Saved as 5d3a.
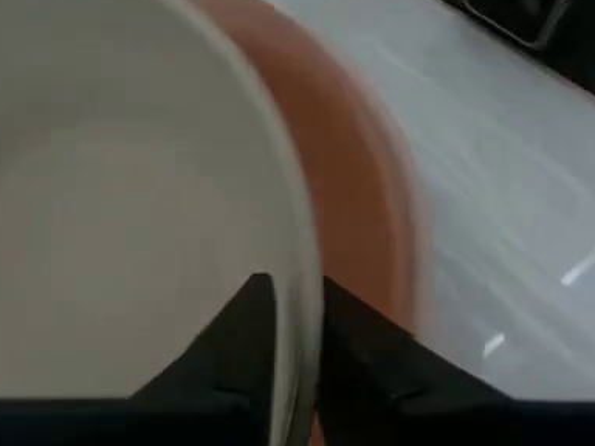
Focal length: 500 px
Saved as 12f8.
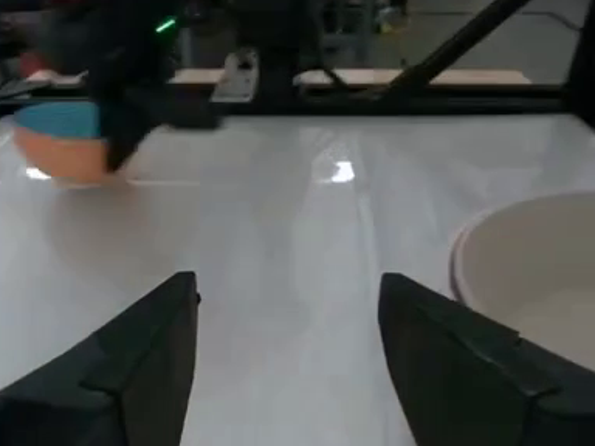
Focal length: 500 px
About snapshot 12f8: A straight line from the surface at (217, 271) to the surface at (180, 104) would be 13.0 cm long.
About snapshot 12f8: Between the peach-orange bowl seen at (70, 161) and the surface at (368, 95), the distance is 36.8 cm.
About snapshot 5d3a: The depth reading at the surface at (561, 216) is 20.5 cm.
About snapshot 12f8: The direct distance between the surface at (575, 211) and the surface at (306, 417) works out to 19.4 cm.
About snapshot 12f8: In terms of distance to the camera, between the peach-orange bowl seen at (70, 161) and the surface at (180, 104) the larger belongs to the peach-orange bowl seen at (70, 161).
